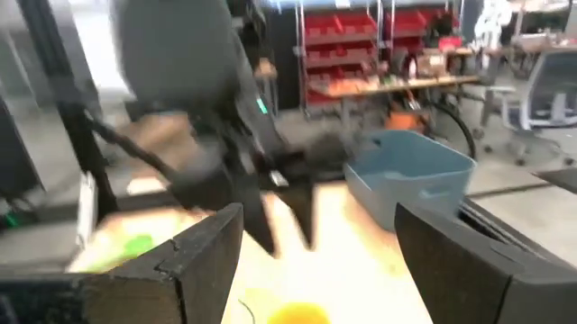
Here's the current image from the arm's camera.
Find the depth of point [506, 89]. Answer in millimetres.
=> 2823
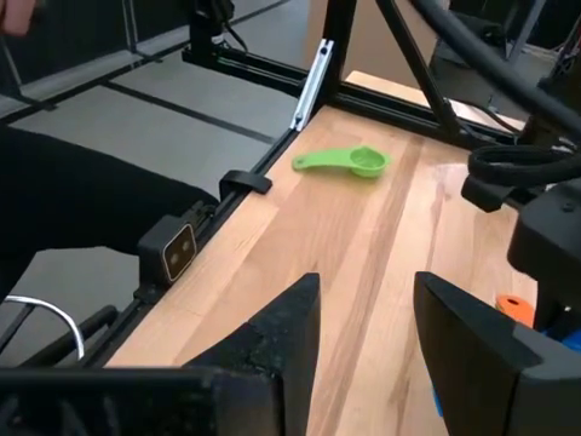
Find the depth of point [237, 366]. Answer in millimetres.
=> 59
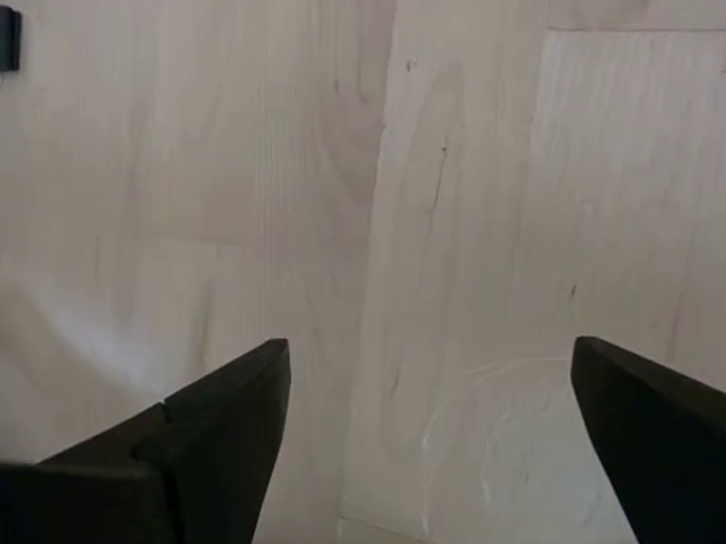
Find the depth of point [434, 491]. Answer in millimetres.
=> 170
